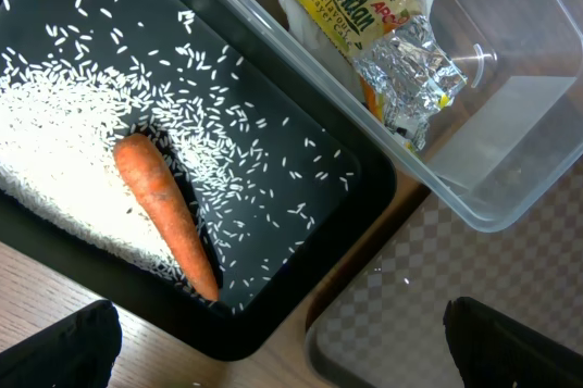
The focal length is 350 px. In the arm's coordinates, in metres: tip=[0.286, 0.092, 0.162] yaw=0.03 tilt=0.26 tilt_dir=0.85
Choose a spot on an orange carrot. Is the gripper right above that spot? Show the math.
Orange carrot: at (140, 164)
Spot straight below the gripper: (237, 177)
Error right in the picture: about -0.061 m
Error up in the picture: about 0.016 m
Picture right, in the arm's axes = (cos(yaw), sin(yaw)) = (cos(0.03), sin(0.03)) = (1.000, 0.030)
Picture up, in the arm's axes = (-sin(yaw), cos(yaw)) = (-0.030, 1.000)
Move = error right * picture right + error up * picture up = -0.061 * (1.000, 0.030) + 0.016 * (-0.030, 1.000) = (-0.061, 0.014) m
Target = tip + move = (0.286, 0.092) + (-0.061, 0.014) = (0.225, 0.106) m
Length of the move = sqrt((-0.061)^2 + 0.014^2) = 0.063 m
Lined up (within 0.02 m)? 0.063 >= 0.02, so no
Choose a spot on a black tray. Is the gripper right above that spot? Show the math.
Black tray: at (227, 335)
Spot straight below the gripper: (237, 177)
Error right in the picture: about -0.010 m
Error up in the picture: about -0.128 m
Picture right, in the arm's axes = (cos(yaw), sin(yaw)) = (cos(0.03), sin(0.03)) = (1.000, 0.030)
Picture up, in the arm's axes = (-sin(yaw), cos(yaw)) = (-0.030, 1.000)
Move = error right * picture right + error up * picture up = -0.010 * (1.000, 0.030) + (-0.128) * (-0.030, 1.000) = (-0.006, -0.128) m
Target = tip + move = (0.286, 0.092) + (-0.006, -0.128) = (0.280, -0.036) m
Length of the move = sqrt((-0.006)^2 + (-0.128)^2) = 0.128 m
Lined up (within 0.02 m)? 0.128 >= 0.02, so no
